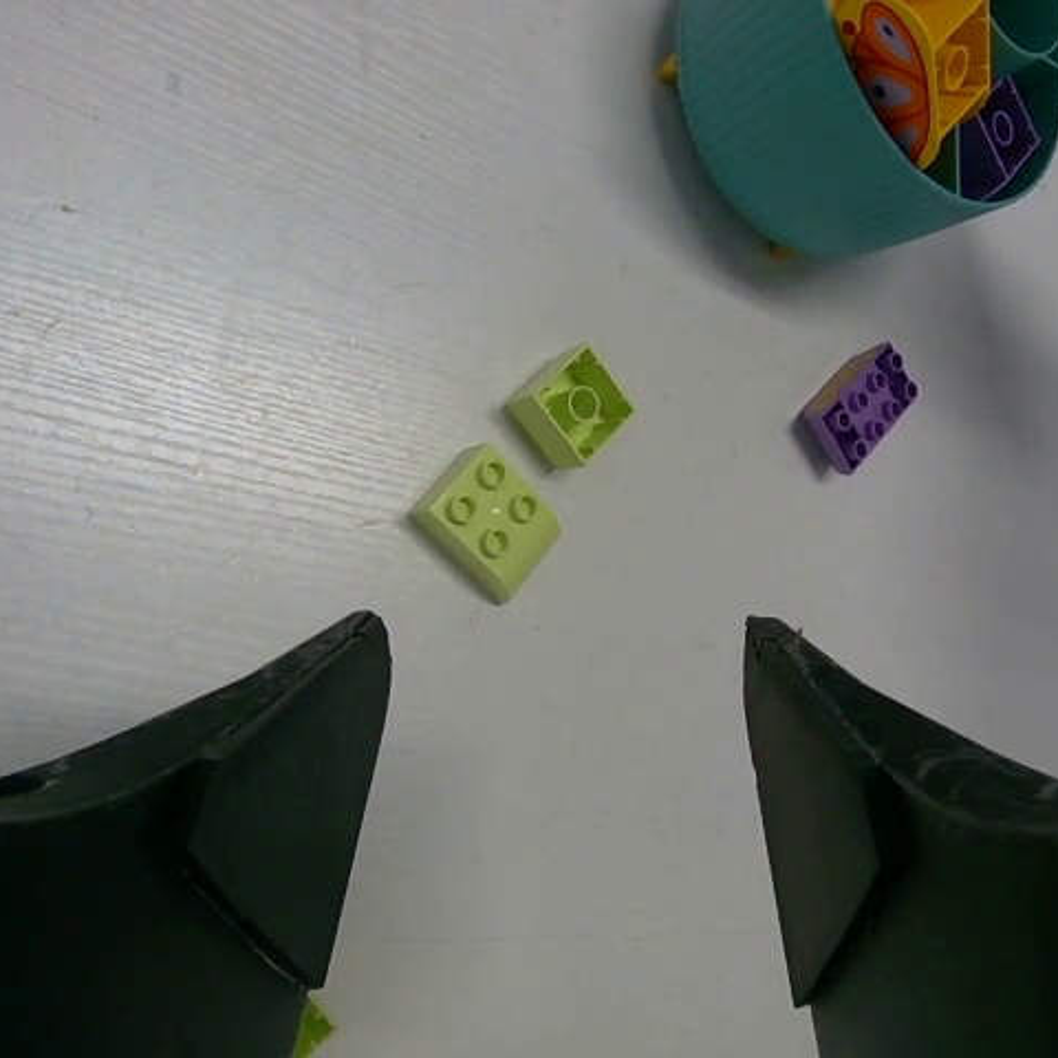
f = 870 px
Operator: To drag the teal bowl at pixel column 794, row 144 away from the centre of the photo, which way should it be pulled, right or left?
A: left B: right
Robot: B: right
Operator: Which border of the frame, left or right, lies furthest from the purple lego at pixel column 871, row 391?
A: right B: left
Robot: B: left
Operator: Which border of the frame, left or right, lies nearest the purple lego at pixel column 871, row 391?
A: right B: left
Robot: A: right
